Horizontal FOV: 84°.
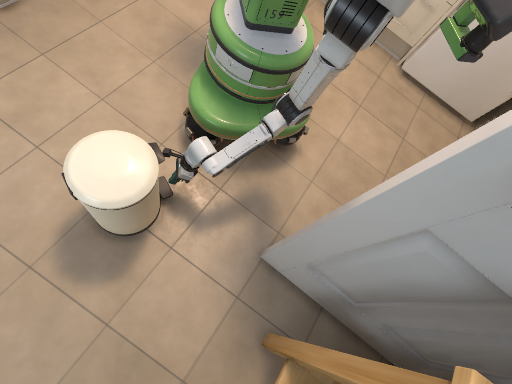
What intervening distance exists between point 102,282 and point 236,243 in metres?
0.52

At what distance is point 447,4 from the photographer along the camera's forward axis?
1.60 meters

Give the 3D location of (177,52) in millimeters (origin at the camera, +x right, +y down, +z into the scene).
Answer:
(-408, -725, 1489)

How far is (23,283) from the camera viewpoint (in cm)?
96.2

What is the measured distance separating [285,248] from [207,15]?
4.677 feet

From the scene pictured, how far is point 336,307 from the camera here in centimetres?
111.9

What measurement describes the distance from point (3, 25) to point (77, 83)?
1.366ft

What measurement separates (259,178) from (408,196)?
0.90 metres

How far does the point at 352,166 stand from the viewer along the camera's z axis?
5.078 ft

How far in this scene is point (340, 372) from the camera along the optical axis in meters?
0.61

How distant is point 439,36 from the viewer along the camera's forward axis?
1668 mm

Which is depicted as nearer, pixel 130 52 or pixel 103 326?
pixel 103 326

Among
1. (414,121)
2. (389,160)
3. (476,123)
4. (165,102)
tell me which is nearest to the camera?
(165,102)

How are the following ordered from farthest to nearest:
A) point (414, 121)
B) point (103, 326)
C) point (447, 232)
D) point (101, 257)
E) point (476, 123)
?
point (476, 123), point (414, 121), point (101, 257), point (103, 326), point (447, 232)

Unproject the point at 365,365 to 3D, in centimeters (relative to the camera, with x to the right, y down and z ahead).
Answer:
(21.4, 34.0, 56.0)

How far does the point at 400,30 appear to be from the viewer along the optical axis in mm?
1816

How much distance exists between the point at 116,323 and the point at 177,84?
42.54 inches

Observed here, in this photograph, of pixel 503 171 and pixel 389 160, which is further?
pixel 389 160

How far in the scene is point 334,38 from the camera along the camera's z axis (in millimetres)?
643

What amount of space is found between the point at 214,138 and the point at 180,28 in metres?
0.79

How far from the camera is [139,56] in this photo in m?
1.41

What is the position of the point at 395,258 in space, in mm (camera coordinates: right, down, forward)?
(322, 153, 661)

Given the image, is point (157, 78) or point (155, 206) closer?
point (155, 206)
